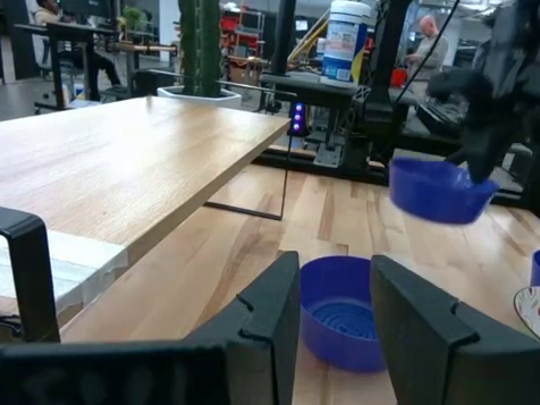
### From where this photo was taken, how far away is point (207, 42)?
~671 millimetres

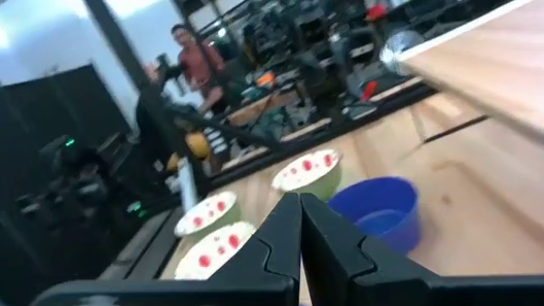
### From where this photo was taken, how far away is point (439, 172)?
~446 millimetres

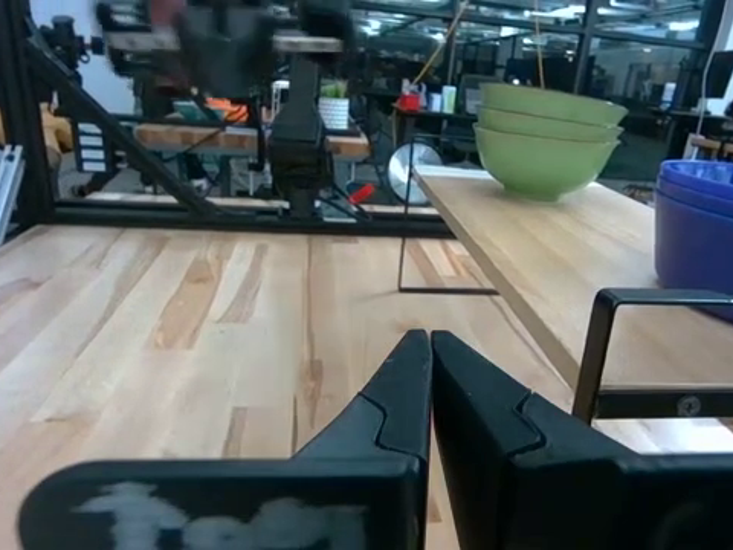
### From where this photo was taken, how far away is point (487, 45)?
~3405 millimetres

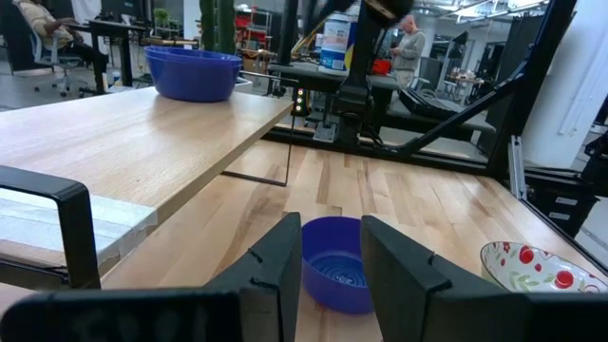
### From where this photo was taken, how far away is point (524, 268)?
~330 millimetres

